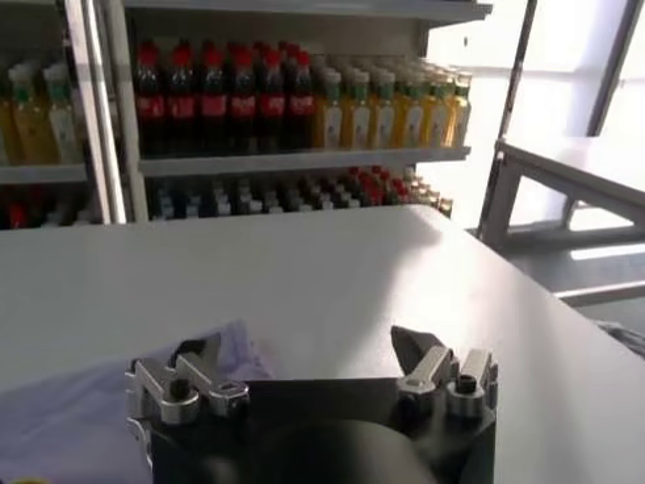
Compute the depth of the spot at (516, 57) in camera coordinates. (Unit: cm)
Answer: around 105.8 cm
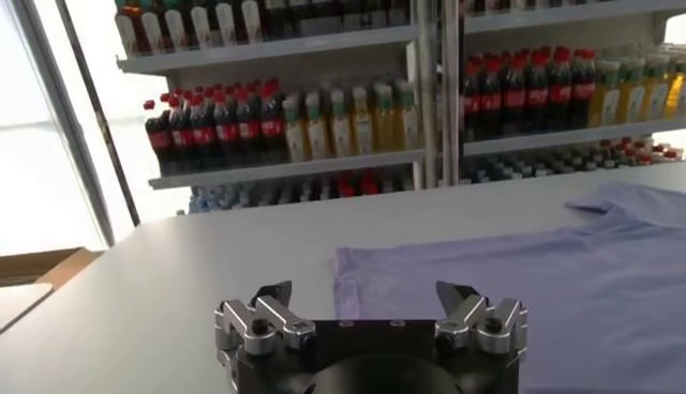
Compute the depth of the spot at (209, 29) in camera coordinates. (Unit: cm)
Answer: around 101.1 cm
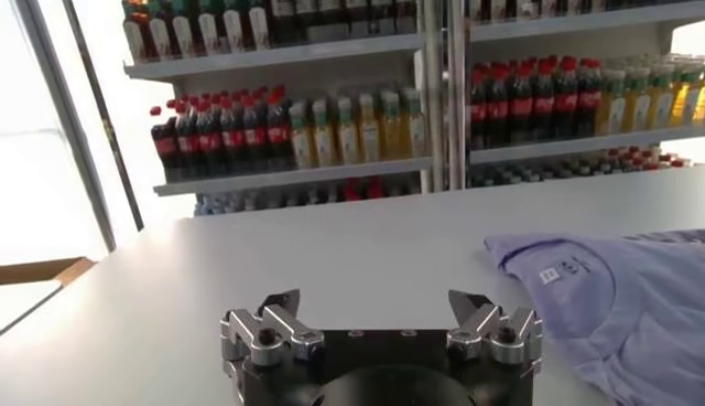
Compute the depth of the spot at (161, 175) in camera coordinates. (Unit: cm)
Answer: around 118.9 cm
